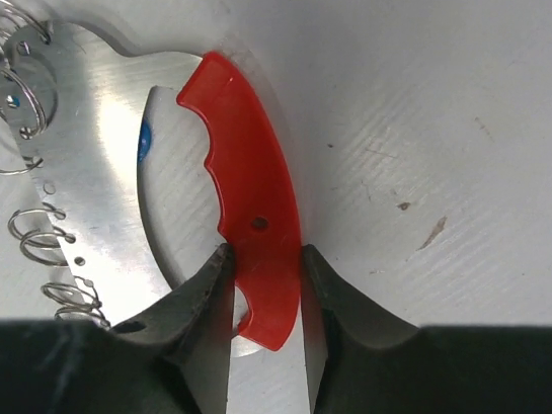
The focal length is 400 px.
> Which sits further from the lens, the surface at 328,272 or the surface at 390,187? Tell me briefly.
It would be the surface at 390,187.
> please estimate depth for the surface at 183,342
I need it in centimeters. Tell me briefly.
It's roughly 6.2 centimeters from the lens.
> What is the depth value of the surface at 119,293? I need it in centimeters. Tell me briefly.
Depth: 16.1 centimeters.
> quick q: the surface at 246,92 under 20 centimeters from the cam?
Yep.
> i need the depth for the surface at 200,237
I need it in centimeters. Tell me briefly.
Its depth is about 15.0 centimeters.
> Is the surface at 54,151 less than 7.7 centimeters from the camera?
Nope.
